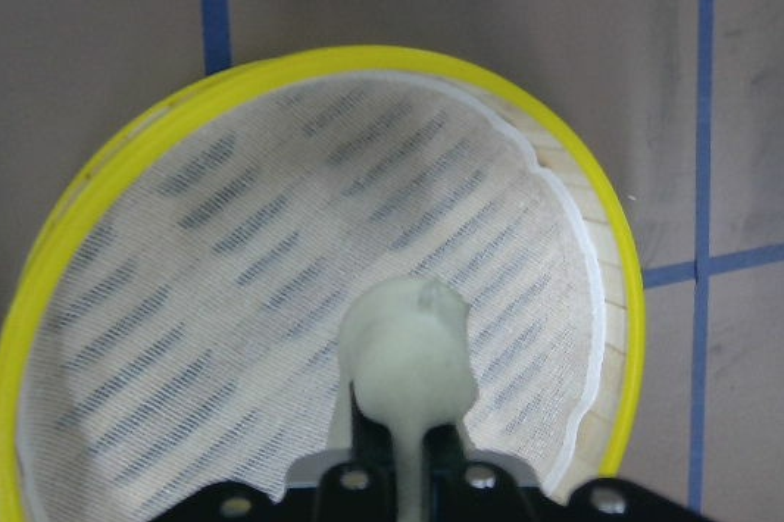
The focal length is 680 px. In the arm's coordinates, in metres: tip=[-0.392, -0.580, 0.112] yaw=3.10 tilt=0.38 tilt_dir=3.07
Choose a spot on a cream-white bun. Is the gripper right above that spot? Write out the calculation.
Cream-white bun: pixel (405, 356)
Spot straight below the gripper: (280, 307)
Error right in the image ≈ -0.003 m
Error up in the image ≈ 0.020 m, after correcting for the viewing angle (in raw pixels, the point is below the landing spot)
Image right, in the arm's axes = (cos(yaw), sin(yaw)) = (cos(3.10), sin(3.10)) = (-0.999, 0.042)
Image up, in the arm's axes = (-sin(yaw), cos(yaw)) = (-0.042, -0.999)
Move = error right × image right + error up × image up = -0.003 × (-0.999, 0.042) + 0.020 × (-0.042, -0.999) = (0.002, -0.020) m
Target = tip + move = (-0.392, -0.580) + (0.002, -0.020) = (-0.390, -0.600) m
Distance to move = √(0.002² + (-0.020)²) = 0.02010 m
Lined up (within 0.02 m)? 0.02010 ≥ 0.02, so no
